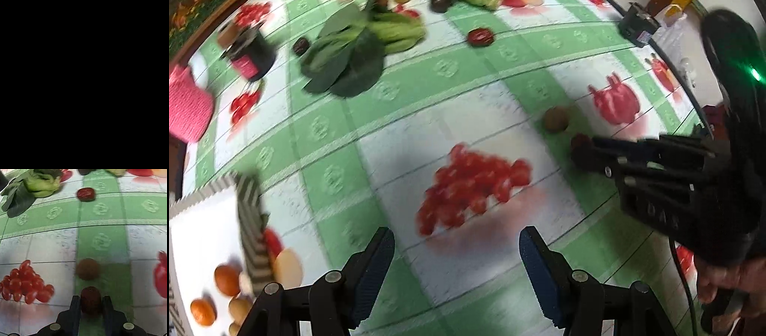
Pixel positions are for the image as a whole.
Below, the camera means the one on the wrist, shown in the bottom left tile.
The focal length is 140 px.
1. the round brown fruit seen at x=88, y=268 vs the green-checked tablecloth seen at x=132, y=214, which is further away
The green-checked tablecloth.
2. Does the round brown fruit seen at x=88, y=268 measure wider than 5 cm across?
No.
